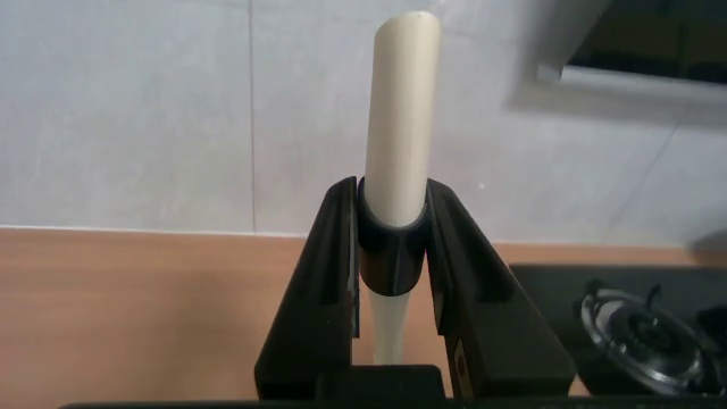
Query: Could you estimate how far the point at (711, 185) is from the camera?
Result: 84.1 cm
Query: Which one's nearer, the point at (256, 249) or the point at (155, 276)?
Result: the point at (155, 276)
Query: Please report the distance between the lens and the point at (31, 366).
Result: 42.8 cm
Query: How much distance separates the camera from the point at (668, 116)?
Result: 71.2 cm
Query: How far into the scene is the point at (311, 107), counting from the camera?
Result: 60.5 cm
